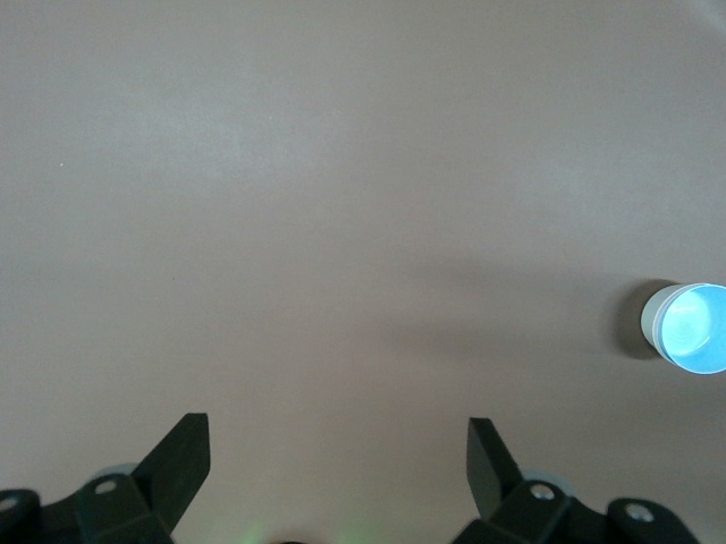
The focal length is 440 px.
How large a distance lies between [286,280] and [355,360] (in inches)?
5.98

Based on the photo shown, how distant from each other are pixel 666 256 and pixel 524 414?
303 mm

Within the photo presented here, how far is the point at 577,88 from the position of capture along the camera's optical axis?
577 millimetres

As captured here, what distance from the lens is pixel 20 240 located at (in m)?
0.595

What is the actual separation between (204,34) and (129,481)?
1.940 feet

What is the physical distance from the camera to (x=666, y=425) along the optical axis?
661 millimetres

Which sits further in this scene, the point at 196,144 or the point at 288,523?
the point at 288,523

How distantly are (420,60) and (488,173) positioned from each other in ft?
0.565

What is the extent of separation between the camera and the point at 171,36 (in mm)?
556

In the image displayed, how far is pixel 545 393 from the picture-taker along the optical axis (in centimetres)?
64.8

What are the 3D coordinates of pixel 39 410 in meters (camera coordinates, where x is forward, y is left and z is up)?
(0.637, 0.478, -0.196)

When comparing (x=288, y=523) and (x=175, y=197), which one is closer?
(x=175, y=197)

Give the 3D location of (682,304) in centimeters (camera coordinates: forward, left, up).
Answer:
(58.9, -42.7, -3.7)

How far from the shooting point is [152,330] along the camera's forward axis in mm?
620

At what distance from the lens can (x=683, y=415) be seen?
2.162 feet

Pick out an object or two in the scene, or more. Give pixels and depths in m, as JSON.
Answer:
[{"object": "whitish wall", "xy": [648, 321], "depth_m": 0.603}]

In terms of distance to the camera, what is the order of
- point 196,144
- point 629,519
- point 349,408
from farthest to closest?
point 349,408 → point 196,144 → point 629,519

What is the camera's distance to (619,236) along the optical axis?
0.611 m
